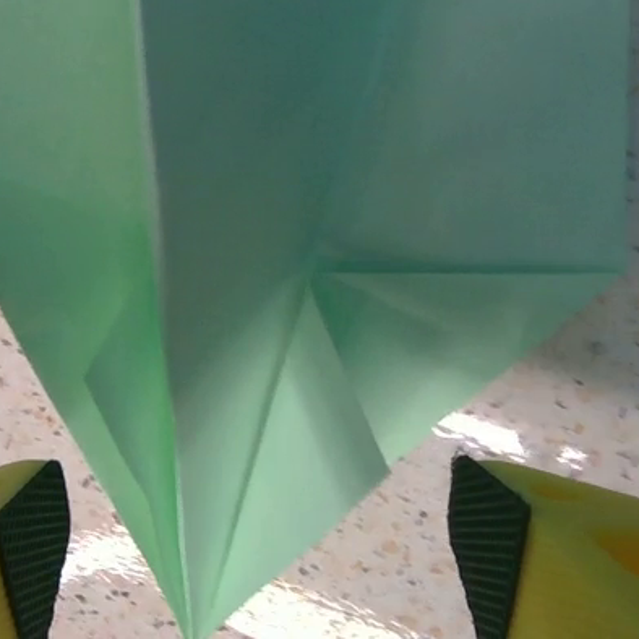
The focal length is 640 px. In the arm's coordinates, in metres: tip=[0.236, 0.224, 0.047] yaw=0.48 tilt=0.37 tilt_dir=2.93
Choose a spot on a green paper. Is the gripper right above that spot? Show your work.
Green paper: pixel (271, 127)
Going straight down, the gripper lands at: (297, 415)
Gap right in the picture ≈ -0.006 m
Gap up in the picture ≈ 0.052 m
Picture right, in the arm's axes = (cos(yaw), sin(yaw)) = (cos(0.48), sin(0.48)) = (0.887, 0.462)
Picture up, in the arm's axes = (-sin(yaw), cos(yaw)) = (-0.462, 0.887)
Move = gap right × picture right + gap up × picture up = -0.006 × (0.887, 0.462) + 0.052 × (-0.462, 0.887) = (-0.029, 0.043) m
Target = tip + move = (0.236, 0.224) + (-0.029, 0.043) = (0.207, 0.267) m
Distance to move = √((-0.029)² + 0.043²) = 0.052 m
Lined up (within 0.02 m)? 0.052 ≥ 0.02, so no
